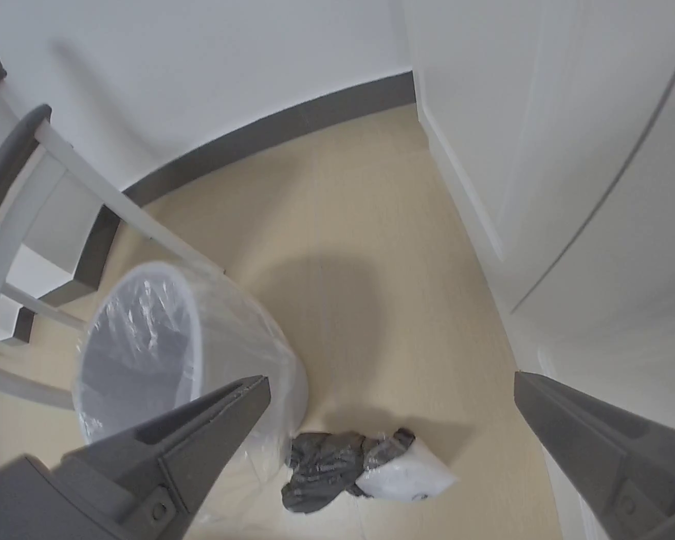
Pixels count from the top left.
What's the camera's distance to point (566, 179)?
Estimated at 0.103 m.

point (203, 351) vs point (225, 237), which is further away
Point (225, 237) sits farther back.

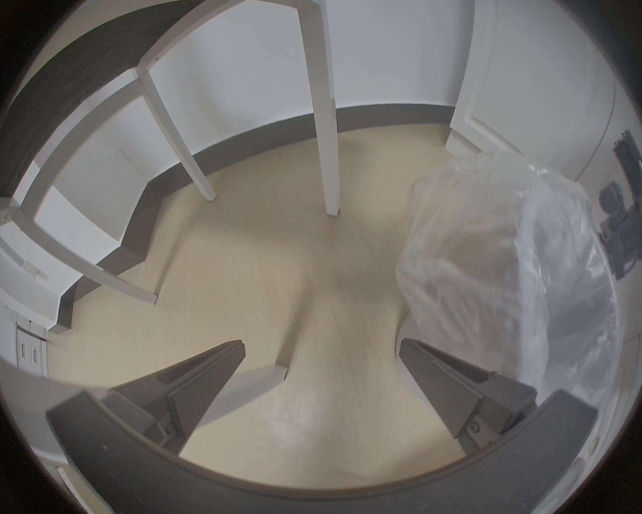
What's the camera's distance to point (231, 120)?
Estimated at 0.411 m.

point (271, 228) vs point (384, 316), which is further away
Point (271, 228) sits farther back.

